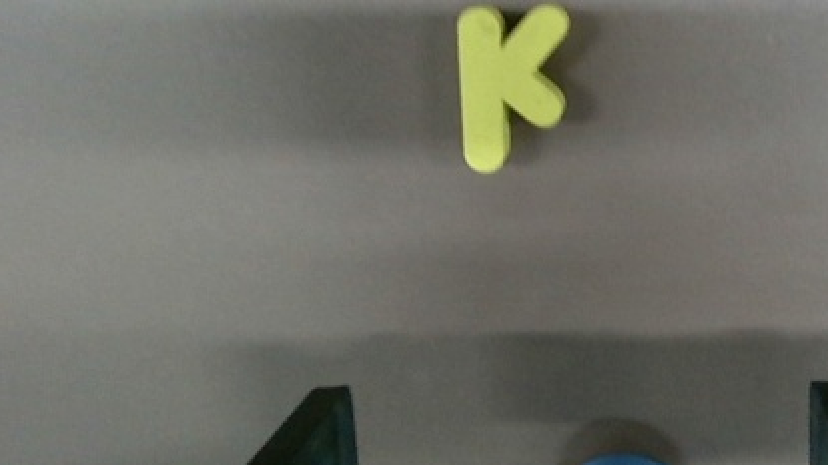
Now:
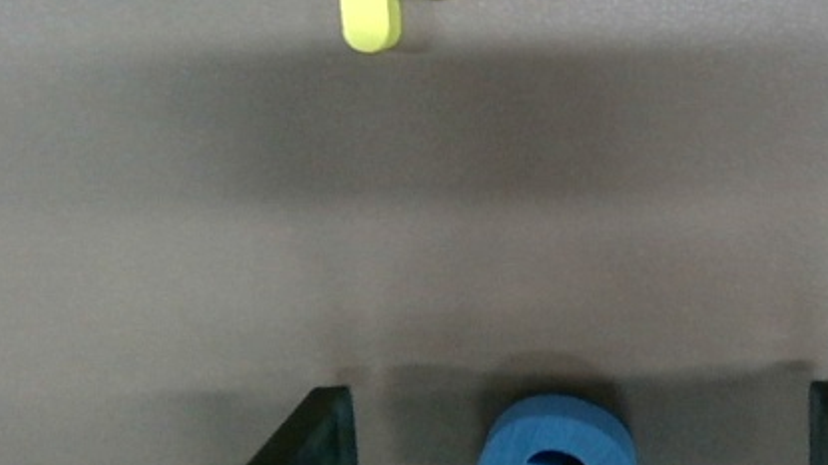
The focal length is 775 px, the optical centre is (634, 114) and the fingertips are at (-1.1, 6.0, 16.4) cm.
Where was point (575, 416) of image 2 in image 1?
out of view
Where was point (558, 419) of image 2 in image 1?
out of view
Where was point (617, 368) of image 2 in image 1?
[680, 434]
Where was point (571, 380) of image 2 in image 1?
[642, 443]
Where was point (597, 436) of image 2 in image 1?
out of view
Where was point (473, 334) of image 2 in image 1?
[555, 396]
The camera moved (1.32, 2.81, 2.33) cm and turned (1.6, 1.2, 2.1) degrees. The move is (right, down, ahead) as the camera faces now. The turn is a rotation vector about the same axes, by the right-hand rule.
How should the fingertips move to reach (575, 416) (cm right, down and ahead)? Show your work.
In image 1: out of view, so can't triangulate
Estimated depth ≈ 14.7 cm
Right of the camera = (x - centre x) * depth / focal length = (575 - 634) * 14.7 / 775 = -1.1 cm
Down from the camera = (y - centre y) * depth / focal length = (416 - 114) * 14.7 / 775 = 5.7 cm
From the fingertips = (right, down, depth) - fingertips = (-1.1, 5.7, 14.7) - (-1.1, 6.0, 16.4) = (0.0, -0.3, -1.7) cm
Between the fingers? yes
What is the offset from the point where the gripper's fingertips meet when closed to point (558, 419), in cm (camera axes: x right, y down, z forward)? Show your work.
In image 1: out of view, so can't triangulate
Estimated depth ≈ 14.6 cm
Right of the camera = (x - centre x) * depth / focal length = (558 - 634) * 14.6 / 775 = -1.4 cm
Down from the camera = (y - centre y) * depth / focal length = (419 - 114) * 14.6 / 775 = 5.7 cm
From the fingertips = (right, down, depth) - fingertips = (-1.4, 5.7, 14.6) - (-1.1, 6.0, 16.4) = (-0.3, -0.3, -1.8) cm
Between the fingers? yes
